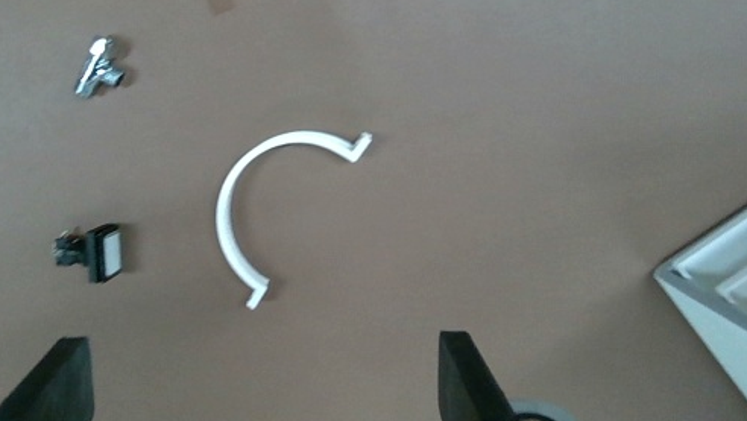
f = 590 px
[request] Could you work out the full three-part move from my fingertips to the curved white plastic strip at [342, 148] in centimetres? Use signs: + is left and up and forward.
[reply] -4.4, 0.6, 38.3
